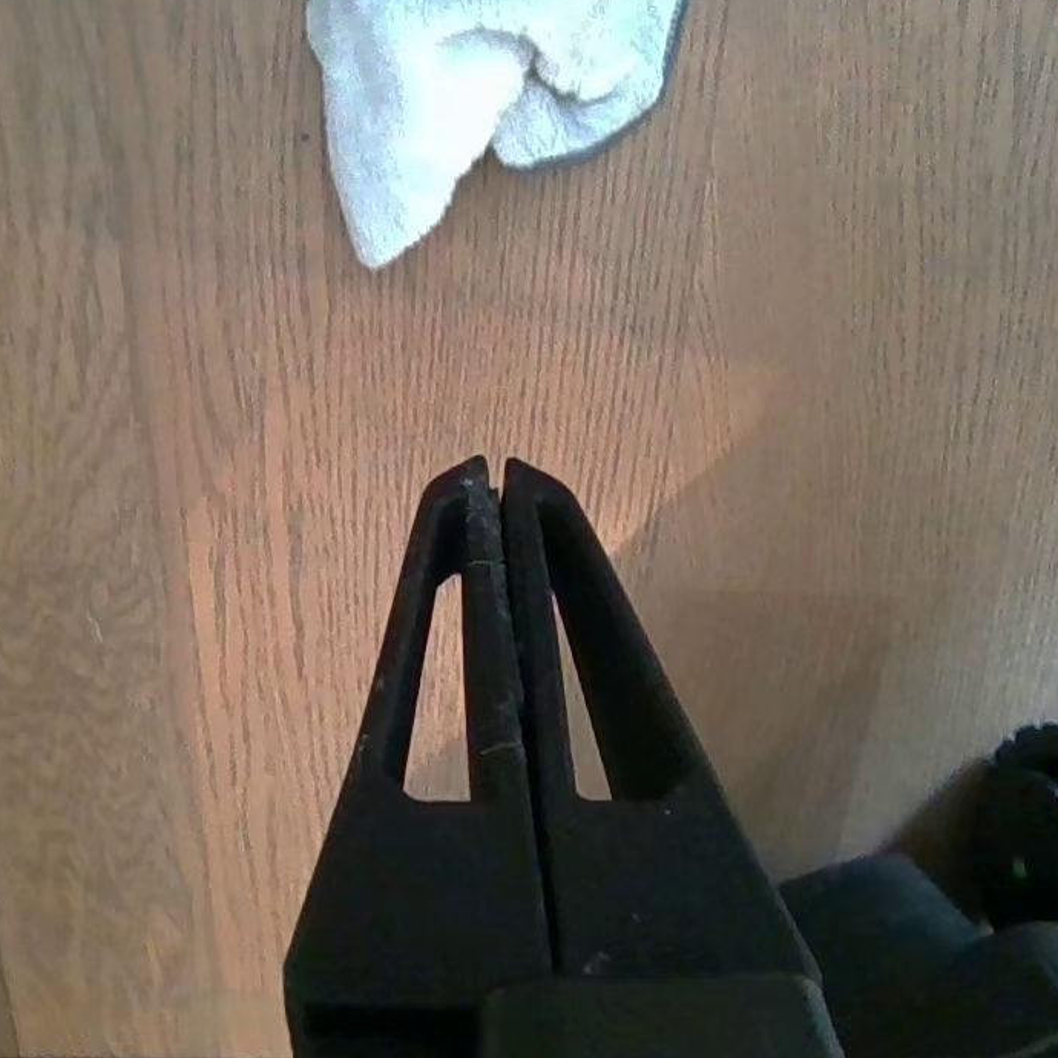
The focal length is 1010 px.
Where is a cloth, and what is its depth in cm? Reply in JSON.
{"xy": [486, 95], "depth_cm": 36.6}
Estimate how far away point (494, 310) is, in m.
0.46
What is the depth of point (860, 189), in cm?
43.2
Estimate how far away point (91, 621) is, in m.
0.53
